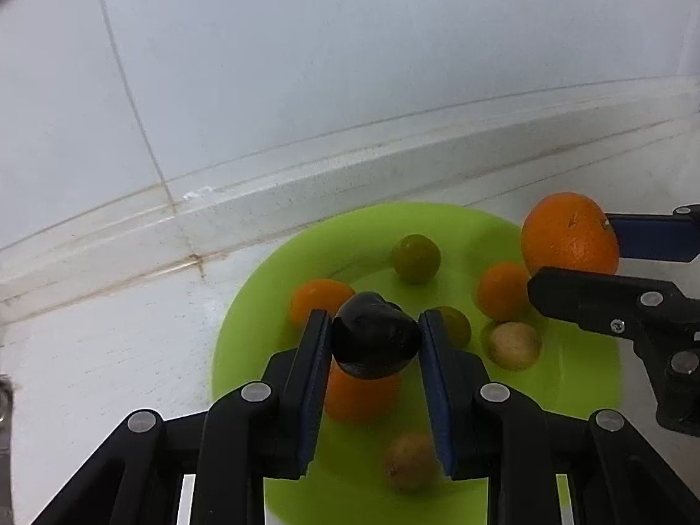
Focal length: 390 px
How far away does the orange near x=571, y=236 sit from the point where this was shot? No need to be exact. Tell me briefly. The distance between the lens and the orange near x=571, y=236 is 0.12 metres.
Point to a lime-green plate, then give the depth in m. x=254, y=318, 0.20 metres
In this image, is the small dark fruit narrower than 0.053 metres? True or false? true
